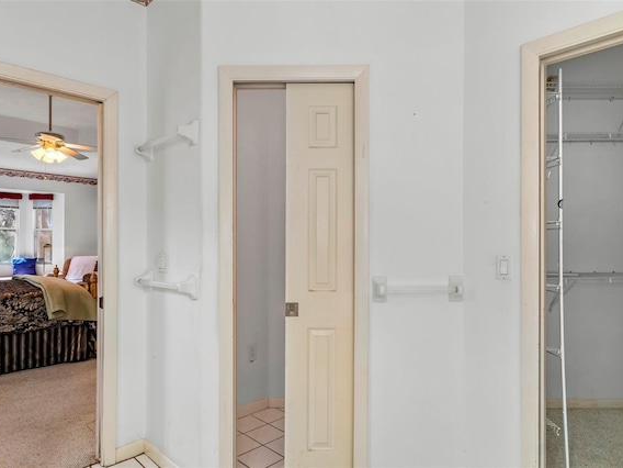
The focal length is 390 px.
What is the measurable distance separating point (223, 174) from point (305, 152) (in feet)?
1.34

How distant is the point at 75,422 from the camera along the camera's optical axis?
2693 millimetres

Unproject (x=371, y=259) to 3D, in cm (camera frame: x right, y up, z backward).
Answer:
(28, -12, -184)

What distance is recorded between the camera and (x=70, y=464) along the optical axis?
2.18m

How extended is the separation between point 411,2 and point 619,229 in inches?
87.7

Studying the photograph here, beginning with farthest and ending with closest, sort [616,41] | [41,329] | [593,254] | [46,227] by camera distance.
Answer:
[46,227]
[41,329]
[593,254]
[616,41]

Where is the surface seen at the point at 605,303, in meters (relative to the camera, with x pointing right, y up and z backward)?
(2.12, -0.50, -2.79)

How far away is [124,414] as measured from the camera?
7.23ft

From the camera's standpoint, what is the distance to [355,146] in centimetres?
184

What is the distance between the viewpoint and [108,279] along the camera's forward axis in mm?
2154

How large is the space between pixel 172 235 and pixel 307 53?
1.13 m

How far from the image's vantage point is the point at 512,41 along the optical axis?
1690mm

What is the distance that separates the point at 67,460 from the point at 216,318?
1303 mm

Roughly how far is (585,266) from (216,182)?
104 inches

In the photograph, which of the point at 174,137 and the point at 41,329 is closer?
the point at 174,137

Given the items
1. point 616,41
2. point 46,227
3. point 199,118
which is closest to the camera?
point 616,41

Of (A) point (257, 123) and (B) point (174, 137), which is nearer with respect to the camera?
(B) point (174, 137)

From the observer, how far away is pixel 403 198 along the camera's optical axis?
71.7 inches

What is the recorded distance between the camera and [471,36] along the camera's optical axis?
1.79 m

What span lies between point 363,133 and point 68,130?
4.44 meters

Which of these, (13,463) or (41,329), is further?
(41,329)

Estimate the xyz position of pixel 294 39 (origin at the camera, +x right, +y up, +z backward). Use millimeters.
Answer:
(-80, 916, -1845)

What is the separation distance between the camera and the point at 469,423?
1790mm
